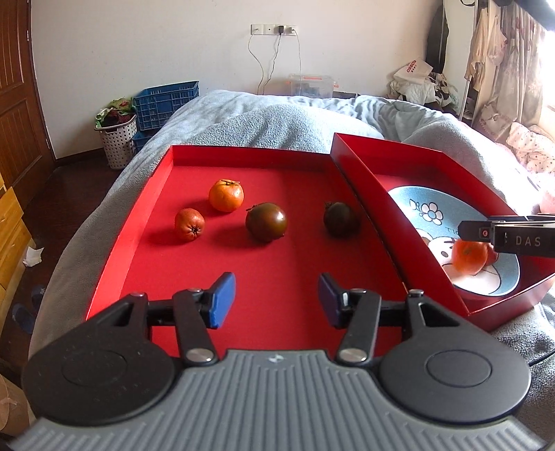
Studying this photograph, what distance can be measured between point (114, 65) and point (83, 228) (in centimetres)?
190.7

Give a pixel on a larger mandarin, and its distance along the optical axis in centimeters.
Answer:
[226, 195], 27.5 centimeters

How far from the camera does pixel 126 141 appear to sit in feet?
4.948

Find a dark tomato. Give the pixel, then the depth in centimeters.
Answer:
(266, 222), 24.4 centimeters

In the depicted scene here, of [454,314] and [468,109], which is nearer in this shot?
[454,314]

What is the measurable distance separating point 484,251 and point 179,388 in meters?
0.281

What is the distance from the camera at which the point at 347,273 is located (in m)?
0.234

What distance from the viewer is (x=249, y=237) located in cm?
26.0

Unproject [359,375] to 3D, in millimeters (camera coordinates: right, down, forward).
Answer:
(20, 39, 53)

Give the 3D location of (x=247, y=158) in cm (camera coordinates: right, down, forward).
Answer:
(-4.4, -8.7, 37.1)

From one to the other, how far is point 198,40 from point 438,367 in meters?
2.091

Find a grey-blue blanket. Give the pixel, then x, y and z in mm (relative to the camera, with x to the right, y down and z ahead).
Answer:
(260, 118), at (-28, -171, 420)

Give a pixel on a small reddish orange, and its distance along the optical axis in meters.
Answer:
(189,224), 0.233 meters

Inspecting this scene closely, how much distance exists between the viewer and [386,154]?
405 mm

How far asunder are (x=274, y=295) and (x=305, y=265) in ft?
0.151

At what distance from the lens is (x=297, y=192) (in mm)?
338

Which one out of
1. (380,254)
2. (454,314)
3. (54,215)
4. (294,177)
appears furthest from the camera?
(54,215)

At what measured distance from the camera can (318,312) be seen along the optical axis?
199 mm

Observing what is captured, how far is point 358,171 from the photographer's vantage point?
11.77 inches

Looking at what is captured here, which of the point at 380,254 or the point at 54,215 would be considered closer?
the point at 380,254

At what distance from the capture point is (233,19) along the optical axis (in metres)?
1.467
